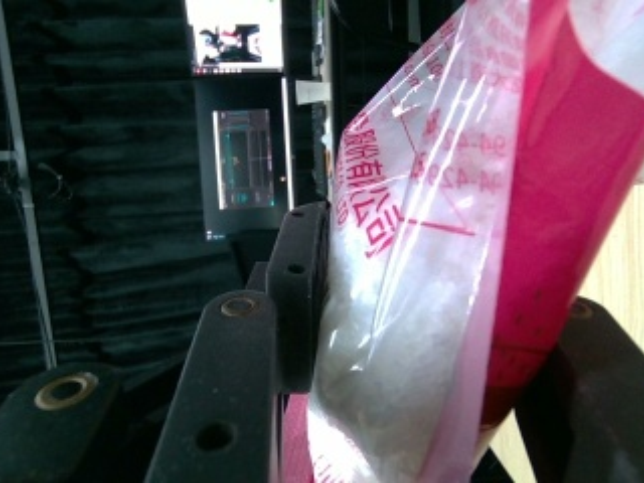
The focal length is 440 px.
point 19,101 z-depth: 6 feet
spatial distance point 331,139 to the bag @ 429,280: 4 feet
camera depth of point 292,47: 6 feet
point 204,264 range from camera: 7 feet
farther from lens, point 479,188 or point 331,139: Point 331,139
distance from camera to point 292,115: 5 feet
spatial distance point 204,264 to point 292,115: 3 feet
